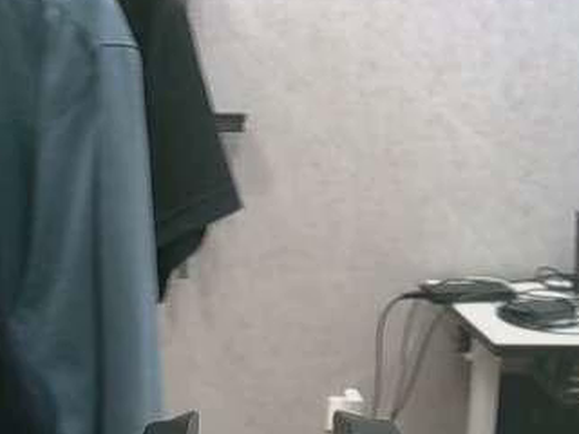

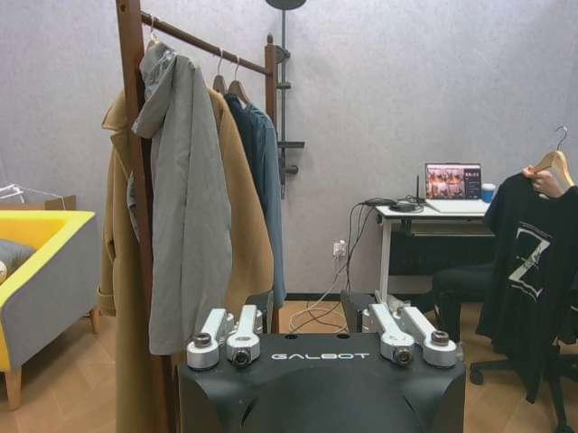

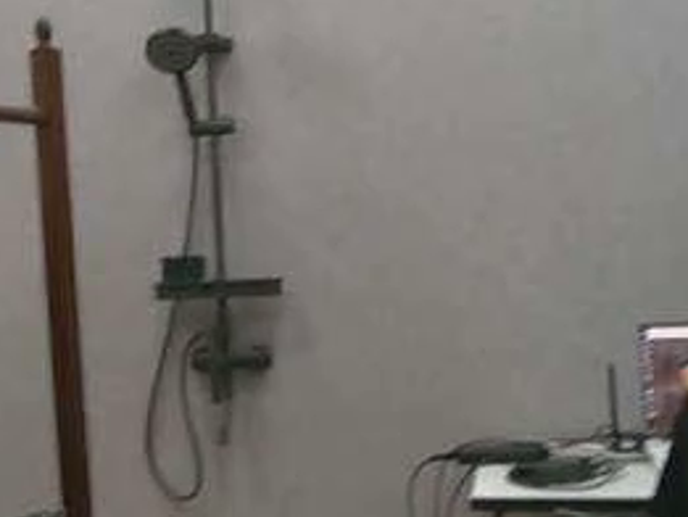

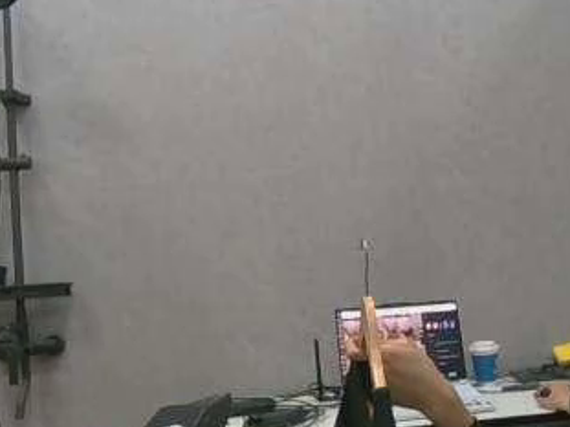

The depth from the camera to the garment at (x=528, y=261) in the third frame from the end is 44.5 inches.
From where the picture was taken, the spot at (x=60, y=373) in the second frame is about 68.4 inches away.
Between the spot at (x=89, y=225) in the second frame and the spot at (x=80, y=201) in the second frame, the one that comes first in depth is the spot at (x=89, y=225) in the second frame.
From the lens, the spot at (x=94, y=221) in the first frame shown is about 17.6 inches away.
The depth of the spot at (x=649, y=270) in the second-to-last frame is 87.0 inches.
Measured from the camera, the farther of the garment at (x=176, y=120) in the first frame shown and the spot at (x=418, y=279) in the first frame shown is the spot at (x=418, y=279) in the first frame shown.
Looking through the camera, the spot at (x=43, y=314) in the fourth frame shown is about 84.7 inches away.
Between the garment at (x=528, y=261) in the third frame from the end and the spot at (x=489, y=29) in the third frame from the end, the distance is 68.4 inches.
